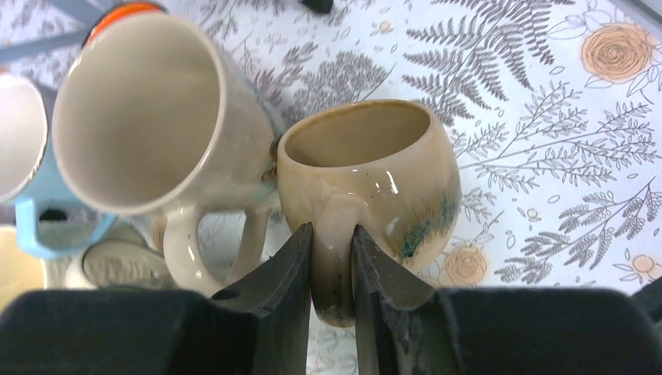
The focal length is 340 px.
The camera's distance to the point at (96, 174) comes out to sixteen centimetres.
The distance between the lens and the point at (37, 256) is twenty-one centimetres.
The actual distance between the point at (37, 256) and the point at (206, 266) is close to fourteen centimetres.
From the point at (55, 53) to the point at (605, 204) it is fifty-three centimetres.
